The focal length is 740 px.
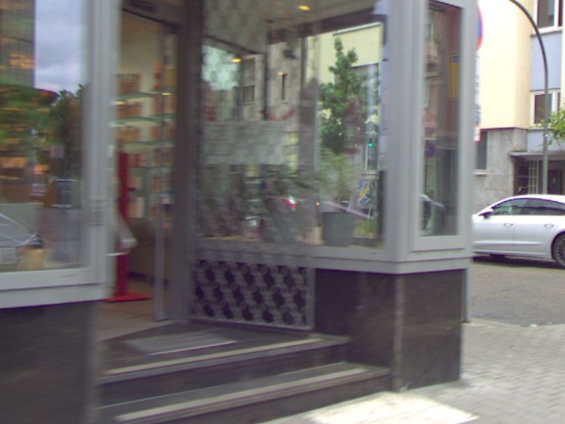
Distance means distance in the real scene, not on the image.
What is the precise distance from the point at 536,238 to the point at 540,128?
8.72 metres

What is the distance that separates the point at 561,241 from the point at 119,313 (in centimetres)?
1037

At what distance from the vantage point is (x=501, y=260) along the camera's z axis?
52.4 feet

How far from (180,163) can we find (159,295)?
36.7 inches

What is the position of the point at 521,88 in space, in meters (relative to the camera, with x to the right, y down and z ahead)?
(7.26, -3.60, 21.98)

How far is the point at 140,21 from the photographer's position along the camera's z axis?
204 inches

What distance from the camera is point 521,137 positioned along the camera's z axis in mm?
22084

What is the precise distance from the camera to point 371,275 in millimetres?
4885

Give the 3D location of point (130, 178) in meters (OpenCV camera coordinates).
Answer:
(-1.31, -0.28, 6.44)

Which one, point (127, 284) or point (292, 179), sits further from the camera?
point (127, 284)

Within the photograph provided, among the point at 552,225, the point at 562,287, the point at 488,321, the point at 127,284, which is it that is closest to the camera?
the point at 127,284

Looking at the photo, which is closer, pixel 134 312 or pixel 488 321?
pixel 134 312

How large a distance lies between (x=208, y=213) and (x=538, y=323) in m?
4.94

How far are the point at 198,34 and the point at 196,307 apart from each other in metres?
1.90

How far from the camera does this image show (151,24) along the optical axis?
5268 millimetres

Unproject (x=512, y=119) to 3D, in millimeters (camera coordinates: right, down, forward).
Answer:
(6996, -2711, 22045)

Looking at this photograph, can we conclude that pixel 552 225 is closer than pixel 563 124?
Yes

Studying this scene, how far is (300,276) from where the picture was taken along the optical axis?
516cm

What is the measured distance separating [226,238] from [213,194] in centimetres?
47

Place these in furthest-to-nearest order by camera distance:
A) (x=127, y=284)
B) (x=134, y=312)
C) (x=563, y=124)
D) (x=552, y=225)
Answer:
(x=563, y=124) → (x=552, y=225) → (x=127, y=284) → (x=134, y=312)

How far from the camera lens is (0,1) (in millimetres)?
3681

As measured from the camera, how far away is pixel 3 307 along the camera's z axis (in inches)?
128

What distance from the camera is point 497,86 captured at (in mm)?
22426
